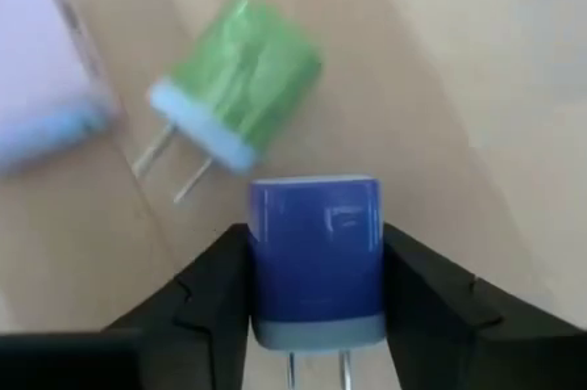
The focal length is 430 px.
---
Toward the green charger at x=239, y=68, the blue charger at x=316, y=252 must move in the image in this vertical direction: up.
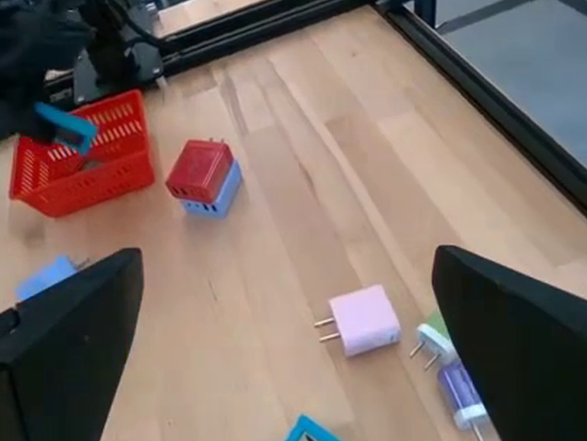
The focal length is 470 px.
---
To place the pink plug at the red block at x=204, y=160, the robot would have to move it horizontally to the left in the image.
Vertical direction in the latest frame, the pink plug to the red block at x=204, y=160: up.
